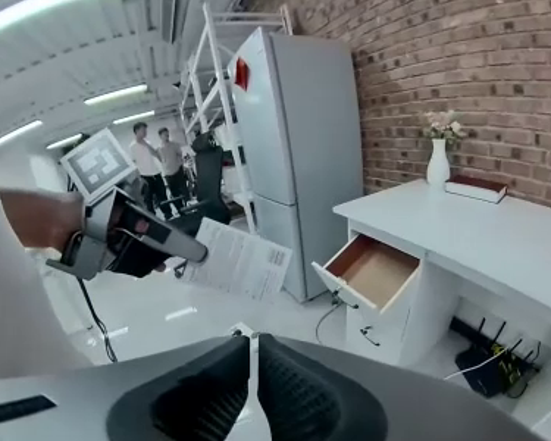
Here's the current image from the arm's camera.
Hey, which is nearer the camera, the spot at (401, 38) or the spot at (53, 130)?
spot at (401, 38)
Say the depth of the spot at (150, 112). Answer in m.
4.29
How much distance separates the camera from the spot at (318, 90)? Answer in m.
1.12
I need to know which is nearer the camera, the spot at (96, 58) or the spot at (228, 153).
spot at (228, 153)
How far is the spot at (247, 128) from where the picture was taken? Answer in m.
1.38
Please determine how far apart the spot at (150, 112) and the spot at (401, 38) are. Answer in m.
5.08
